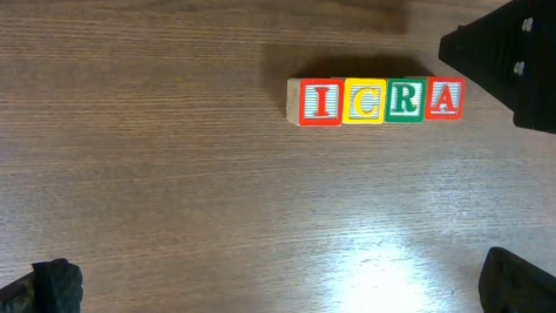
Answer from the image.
Could you check which is nearer to the camera, pixel (146, 56) or pixel (333, 149)?
pixel (146, 56)
Could you check which is nearer to the camera, pixel (76, 179) or pixel (435, 297)?
pixel (76, 179)
Could you check which is nearer to the camera, pixel (1, 47) or pixel (327, 212)?
pixel (1, 47)
